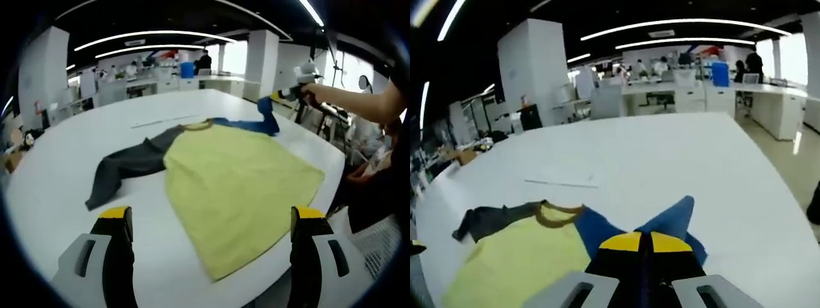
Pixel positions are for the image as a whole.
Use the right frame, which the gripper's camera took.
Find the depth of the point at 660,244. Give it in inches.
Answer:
about 3.3 inches
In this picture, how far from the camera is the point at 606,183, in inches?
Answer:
about 16.6 inches
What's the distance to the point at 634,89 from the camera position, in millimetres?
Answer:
about 2486 millimetres
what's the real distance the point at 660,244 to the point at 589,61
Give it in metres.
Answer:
about 6.711 metres
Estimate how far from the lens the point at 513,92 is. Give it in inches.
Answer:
about 105.0 inches
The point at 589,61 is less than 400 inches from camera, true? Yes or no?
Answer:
yes
